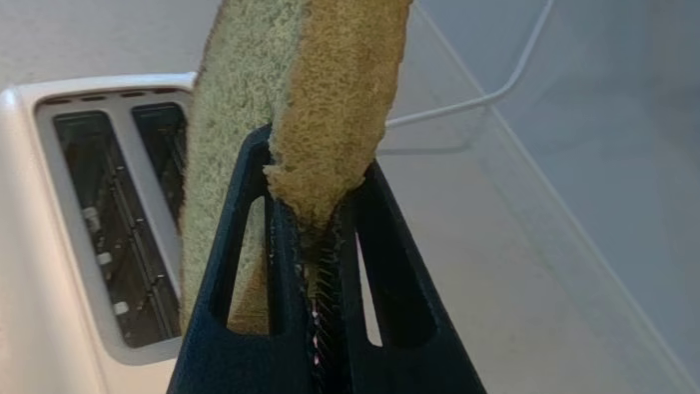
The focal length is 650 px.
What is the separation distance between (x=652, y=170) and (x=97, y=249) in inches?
19.06

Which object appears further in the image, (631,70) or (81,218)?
(631,70)

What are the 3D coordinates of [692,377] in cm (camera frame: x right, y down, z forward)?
(28.3, 15.1, 59.8)

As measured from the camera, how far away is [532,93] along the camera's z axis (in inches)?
26.27

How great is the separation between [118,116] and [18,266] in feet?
0.30

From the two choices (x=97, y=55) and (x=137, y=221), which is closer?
(x=137, y=221)

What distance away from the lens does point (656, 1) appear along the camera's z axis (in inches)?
22.16

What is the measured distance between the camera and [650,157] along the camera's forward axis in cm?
59.0

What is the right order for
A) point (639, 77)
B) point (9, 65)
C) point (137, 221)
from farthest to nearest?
point (639, 77), point (9, 65), point (137, 221)

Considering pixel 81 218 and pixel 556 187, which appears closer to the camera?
pixel 81 218

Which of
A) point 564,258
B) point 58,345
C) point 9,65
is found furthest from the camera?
point 564,258

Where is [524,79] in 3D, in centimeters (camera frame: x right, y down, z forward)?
(16.9, -11.7, 67.0)

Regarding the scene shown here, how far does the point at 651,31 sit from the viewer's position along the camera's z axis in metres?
0.57

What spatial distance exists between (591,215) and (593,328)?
10.4 cm

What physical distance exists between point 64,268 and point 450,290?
15.42 inches

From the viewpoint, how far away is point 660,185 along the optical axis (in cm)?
58.7

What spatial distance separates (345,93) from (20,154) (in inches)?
9.92

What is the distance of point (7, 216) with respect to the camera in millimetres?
302

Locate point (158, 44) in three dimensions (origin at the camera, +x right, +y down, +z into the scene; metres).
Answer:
(-0.184, -0.146, 0.590)

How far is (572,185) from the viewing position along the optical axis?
25.63 inches

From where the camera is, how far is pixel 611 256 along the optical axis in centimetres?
63.4

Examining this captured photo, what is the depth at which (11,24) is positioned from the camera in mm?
521

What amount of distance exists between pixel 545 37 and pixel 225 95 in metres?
0.56
